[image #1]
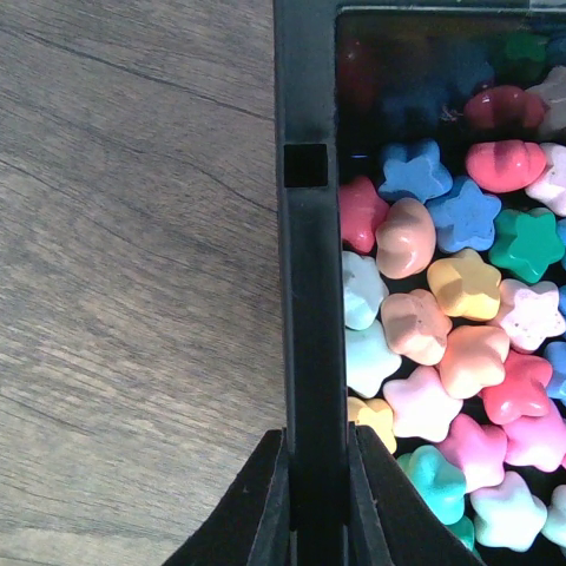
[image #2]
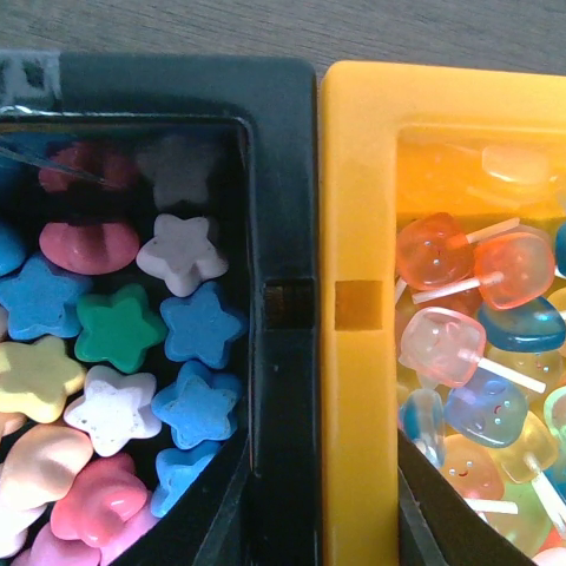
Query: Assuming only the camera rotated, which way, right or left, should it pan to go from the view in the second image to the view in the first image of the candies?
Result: left
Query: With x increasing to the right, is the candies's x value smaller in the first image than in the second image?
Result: no
